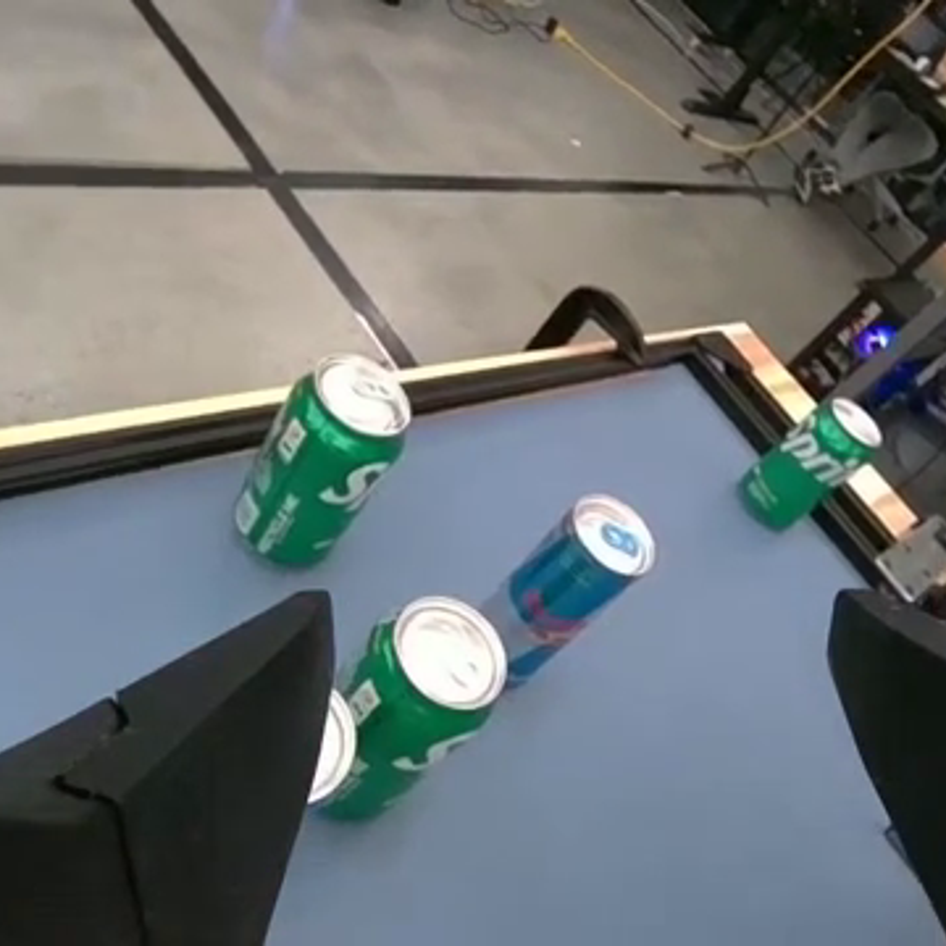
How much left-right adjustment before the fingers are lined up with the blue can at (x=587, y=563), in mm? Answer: 32 millimeters to the right
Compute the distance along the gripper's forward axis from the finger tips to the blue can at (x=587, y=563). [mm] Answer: 310 millimeters
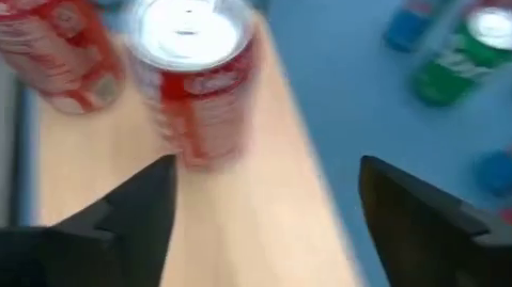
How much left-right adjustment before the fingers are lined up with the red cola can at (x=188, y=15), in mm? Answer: 33 millimeters to the left
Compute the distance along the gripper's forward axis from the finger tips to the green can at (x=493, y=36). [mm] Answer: 248 millimeters
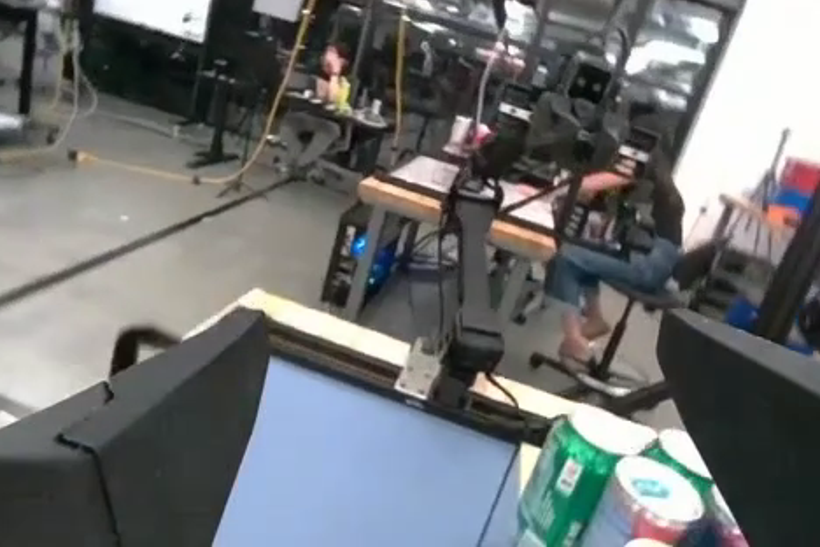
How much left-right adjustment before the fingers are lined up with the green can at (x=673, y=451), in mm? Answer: 168 millimeters to the right
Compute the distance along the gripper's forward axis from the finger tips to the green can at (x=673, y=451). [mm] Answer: 215 millimeters
